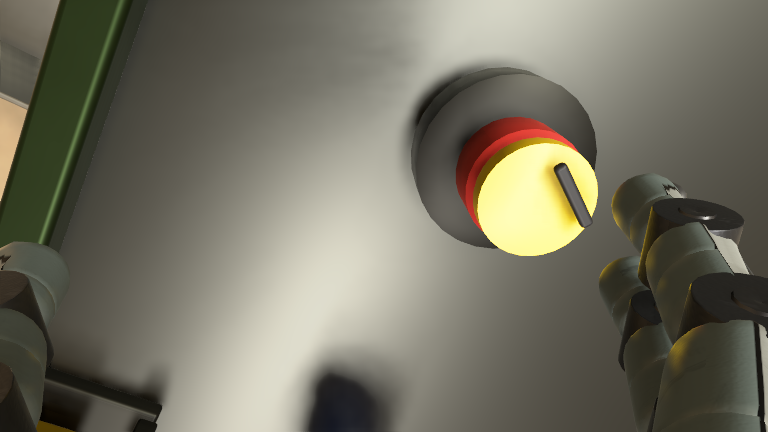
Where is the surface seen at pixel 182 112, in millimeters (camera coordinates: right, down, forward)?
(-117, -60, 295)

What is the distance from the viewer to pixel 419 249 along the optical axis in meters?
0.341

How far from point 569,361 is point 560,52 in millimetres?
230

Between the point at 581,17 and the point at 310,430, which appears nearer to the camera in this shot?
the point at 581,17

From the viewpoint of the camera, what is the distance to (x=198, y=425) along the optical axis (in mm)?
391

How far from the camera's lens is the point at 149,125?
0.297 meters

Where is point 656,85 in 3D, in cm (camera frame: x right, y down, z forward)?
(16.4, -7.9, 30.6)

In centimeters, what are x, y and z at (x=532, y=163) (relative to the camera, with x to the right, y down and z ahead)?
(6.7, -2.4, 23.1)

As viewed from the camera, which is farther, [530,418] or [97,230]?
[530,418]

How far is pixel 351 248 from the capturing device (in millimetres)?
338

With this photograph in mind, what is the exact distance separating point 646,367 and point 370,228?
0.798ft

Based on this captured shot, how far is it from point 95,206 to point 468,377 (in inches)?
11.24

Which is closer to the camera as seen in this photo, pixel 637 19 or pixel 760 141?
pixel 637 19

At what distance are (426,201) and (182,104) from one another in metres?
0.151

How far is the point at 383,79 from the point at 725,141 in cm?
22.2

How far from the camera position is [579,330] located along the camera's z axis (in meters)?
0.378

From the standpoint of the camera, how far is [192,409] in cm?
38.5

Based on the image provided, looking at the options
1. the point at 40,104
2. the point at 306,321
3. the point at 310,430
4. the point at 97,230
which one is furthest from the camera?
the point at 310,430

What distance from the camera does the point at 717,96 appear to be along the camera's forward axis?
0.312m

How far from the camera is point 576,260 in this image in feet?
1.158

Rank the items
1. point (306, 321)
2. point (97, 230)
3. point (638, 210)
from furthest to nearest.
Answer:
point (306, 321)
point (97, 230)
point (638, 210)

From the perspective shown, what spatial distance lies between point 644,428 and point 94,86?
0.904 ft

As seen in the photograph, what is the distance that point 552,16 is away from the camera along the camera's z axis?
0.940 feet
